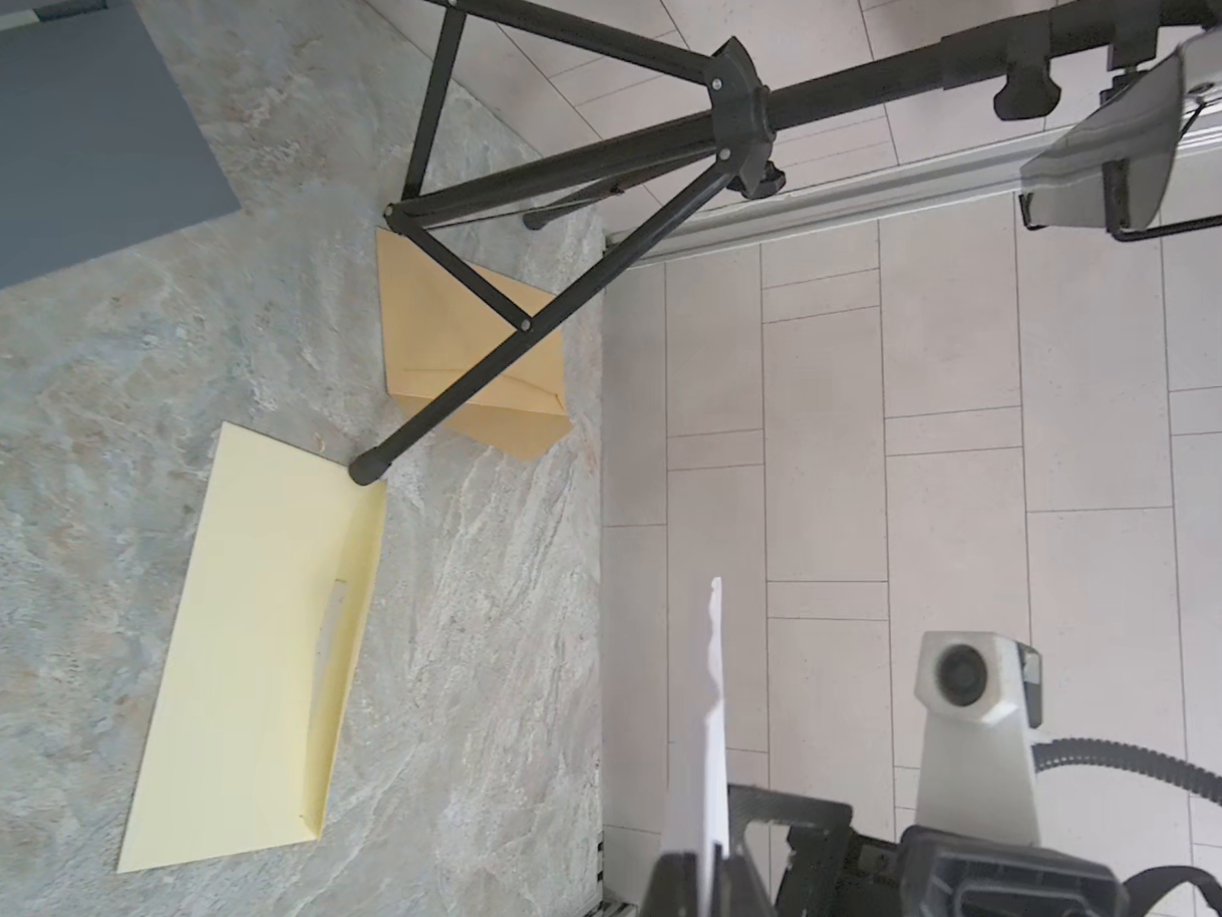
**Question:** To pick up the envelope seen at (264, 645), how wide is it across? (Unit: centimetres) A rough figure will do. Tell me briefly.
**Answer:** I'd estimate 11 cm.

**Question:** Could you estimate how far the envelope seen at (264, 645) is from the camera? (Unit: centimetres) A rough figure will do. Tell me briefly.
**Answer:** The depth is 39 cm.

